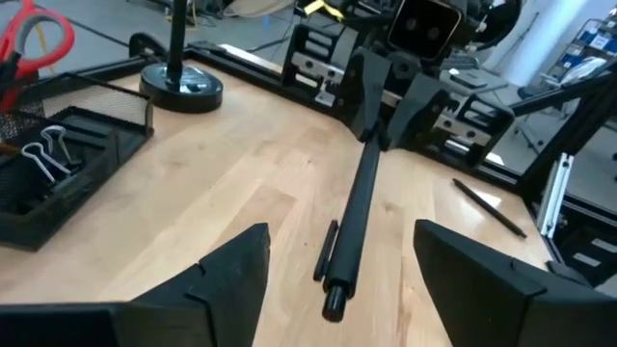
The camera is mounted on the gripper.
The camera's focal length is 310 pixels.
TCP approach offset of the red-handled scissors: 184mm.
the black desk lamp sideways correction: Left 205mm.
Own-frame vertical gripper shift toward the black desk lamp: Up.
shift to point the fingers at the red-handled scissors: Left 238mm, up 92mm.
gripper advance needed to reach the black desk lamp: 392mm.
